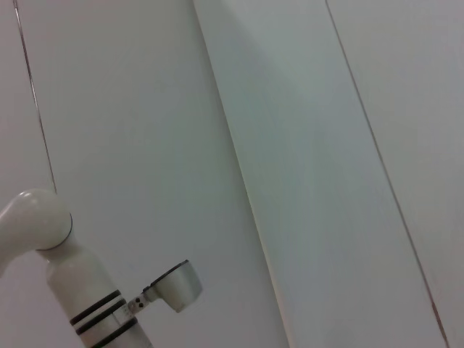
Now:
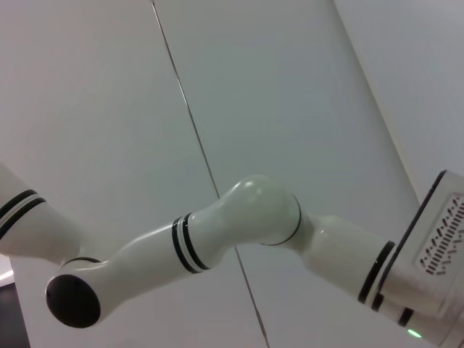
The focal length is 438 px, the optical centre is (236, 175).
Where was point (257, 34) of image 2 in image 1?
[121, 63]
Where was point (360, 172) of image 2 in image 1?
[208, 211]
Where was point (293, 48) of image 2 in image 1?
[156, 83]
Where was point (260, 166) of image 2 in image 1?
[109, 196]
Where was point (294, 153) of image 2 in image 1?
[146, 186]
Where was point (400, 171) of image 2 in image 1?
[243, 213]
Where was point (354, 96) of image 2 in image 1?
[210, 138]
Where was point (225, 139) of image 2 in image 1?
[74, 164]
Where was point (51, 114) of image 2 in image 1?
out of view
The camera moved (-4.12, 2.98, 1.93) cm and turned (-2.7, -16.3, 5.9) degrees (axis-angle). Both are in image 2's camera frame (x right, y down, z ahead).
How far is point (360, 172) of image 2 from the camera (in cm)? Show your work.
In image 1: (208, 211)
Lens distortion: small
With the camera's turn undone = (208, 211) rotated by (2.7, 16.3, -5.9) degrees = (337, 187)
Shift in x = 337 - 360 = -23 px
Pixels from centre = 337 - 236 = 101 px
Depth = (focal length * move right - pixels from centre * move ahead) / shift = (438 * (-4.12) - 101 * 1.93) / (-23) = (-1804.56 - 194.93) / (-23) = -1999.49 / (-23) = 86.9 cm
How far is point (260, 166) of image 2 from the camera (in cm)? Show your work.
In image 1: (109, 196)
Lens distortion: small
With the camera's turn undone = (109, 196) rotated by (2.7, 16.3, -5.9) degrees = (239, 181)
Shift in x = 239 - 260 = -21 px
Pixels from centre = 239 - 236 = 3 px
Depth = (focal length * move right - pixels from centre * move ahead) / shift = (438 * (-4.12) - 3 * 1.93) / (-21) = (-1804.56 - 5.79) / (-21) = -1810.35 / (-21) = 86.2 cm
